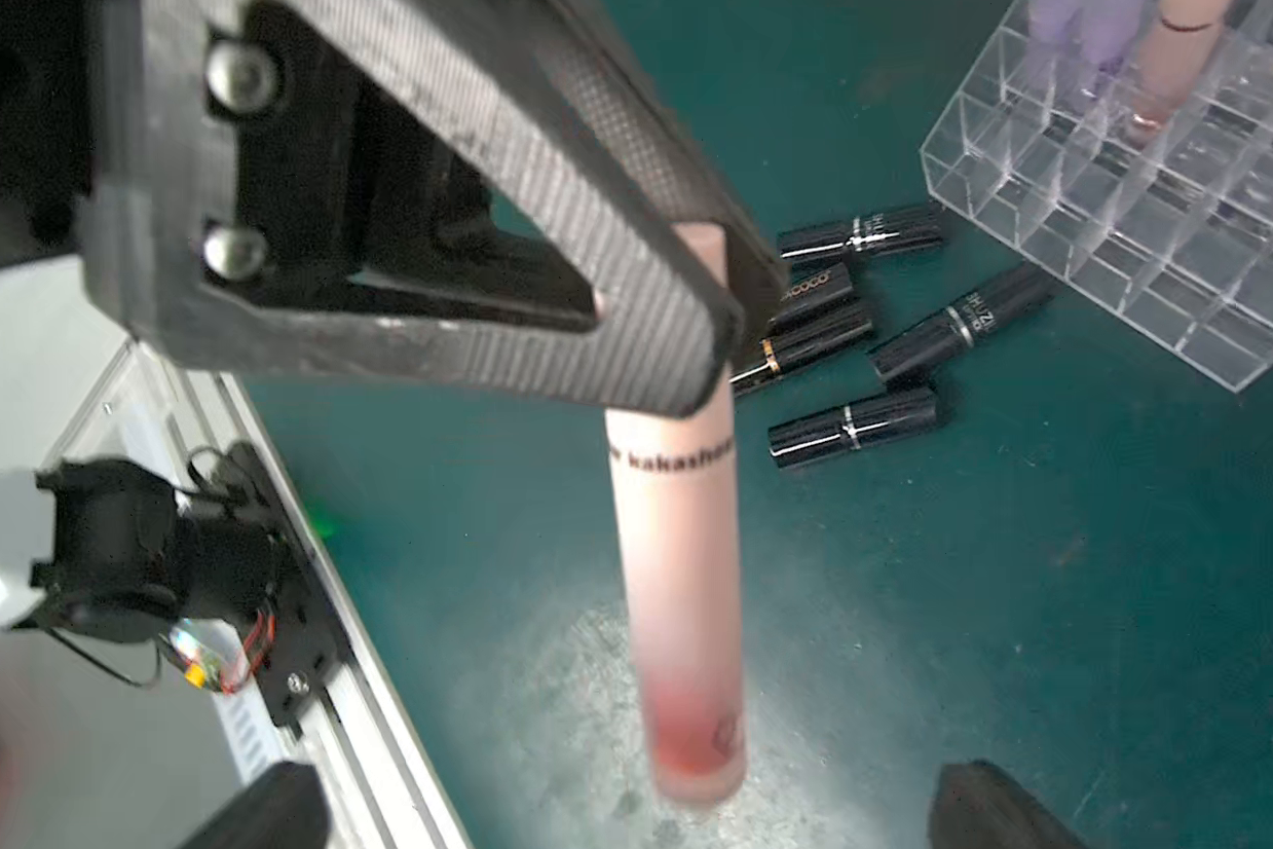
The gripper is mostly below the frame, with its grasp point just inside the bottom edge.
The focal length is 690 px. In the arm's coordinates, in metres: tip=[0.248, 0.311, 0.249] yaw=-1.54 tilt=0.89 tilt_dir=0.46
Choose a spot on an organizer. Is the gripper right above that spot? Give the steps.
Organizer: pixel (1209, 311)
Going straight down, the gripper lands at: (710, 771)
Offset right in the picture ≈ 0.140 m
Offset up in the picture ≈ 0.140 m
Picture right, in the arm's axes = (cos(yaw), sin(yaw)) = (cos(-1.54), sin(-1.54)) = (0.031, -1.000)
Picture up, in the arm's axes = (-sin(yaw), cos(yaw)) = (1.000, 0.031)
Move = offset right × picture right + offset up × picture up = 0.140 × (0.031, -1.000) + 0.140 × (1.000, 0.031) = (0.144, -0.136) m
New position = tip + move = (0.248, 0.311) + (0.144, -0.136) = (0.392, 0.175) m
Distance to move = √(0.144² + (-0.136)²) = 0.198 m
Lined up (within 0.02 m)? 0.198 ≥ 0.02, so no
